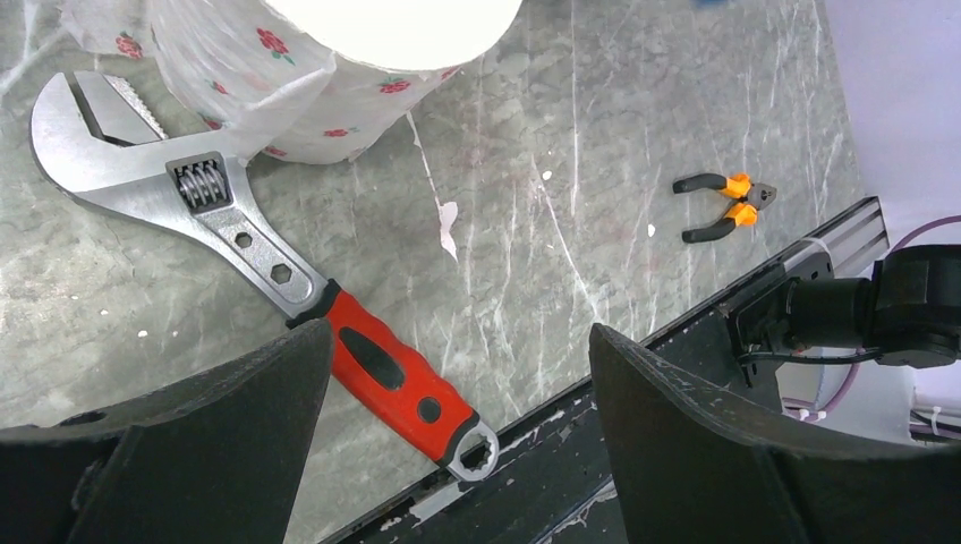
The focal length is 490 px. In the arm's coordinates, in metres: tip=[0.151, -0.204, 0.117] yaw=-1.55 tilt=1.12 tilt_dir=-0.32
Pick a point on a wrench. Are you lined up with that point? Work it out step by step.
Wrench: pixel (154, 178)
Where the gripper would land if it went straight down: (350, 332)
Error right in the image ≈ -0.081 m
Error up in the image ≈ 0.059 m
Image right, in the arm's axes = (cos(yaw), sin(yaw)) = (cos(-1.55), sin(-1.55)) = (0.021, -1.000)
Image up, in the arm's axes = (-sin(yaw), cos(yaw)) = (1.000, 0.021)
Move = error right · image right + error up · image up = -0.081 · (0.021, -1.000) + 0.059 · (1.000, 0.021) = (0.057, 0.082) m
New position = tip + move = (0.151, -0.204) + (0.057, 0.082) = (0.208, -0.122) m
Length of the move = √(0.057² + 0.082²) = 0.100 m
Lined up (within 0.02 m)? 0.100 ≥ 0.02, so no
